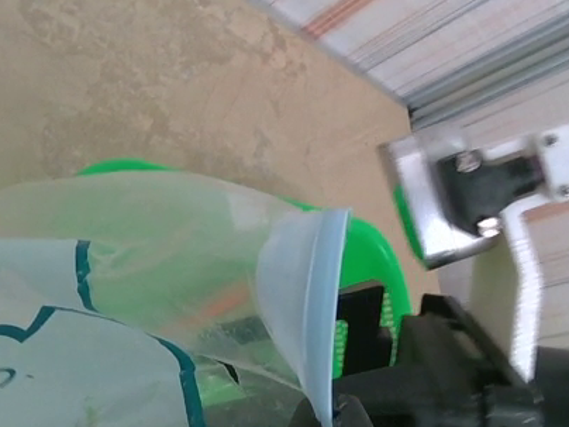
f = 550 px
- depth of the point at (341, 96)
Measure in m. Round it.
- 0.80 meters
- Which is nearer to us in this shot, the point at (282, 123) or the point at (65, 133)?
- the point at (65, 133)
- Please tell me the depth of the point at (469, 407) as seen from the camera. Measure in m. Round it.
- 0.13 meters
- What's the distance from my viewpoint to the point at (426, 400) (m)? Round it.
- 0.13 meters
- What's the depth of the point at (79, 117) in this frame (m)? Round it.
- 0.46 meters
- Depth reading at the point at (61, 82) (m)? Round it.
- 0.46 meters
